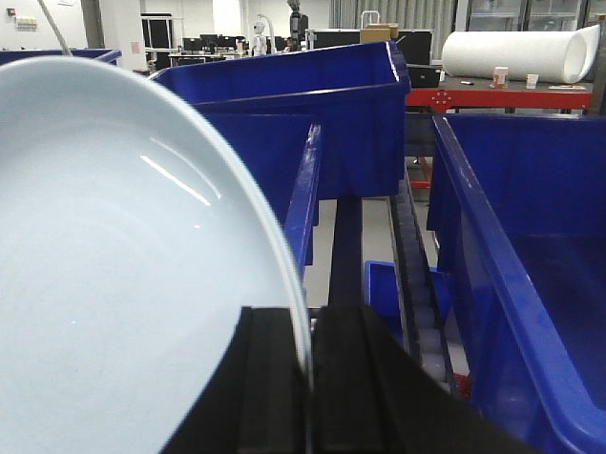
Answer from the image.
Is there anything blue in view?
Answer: Yes, there is.
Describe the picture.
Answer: A large, glossy, pale round object fills the left side in front of dark gripper parts, with big blue bins behind it and a red shelf holding a white roll in the background.
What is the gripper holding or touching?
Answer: A smooth, glossy, pale round object, apparently.
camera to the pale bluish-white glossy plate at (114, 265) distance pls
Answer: 15.3 centimetres
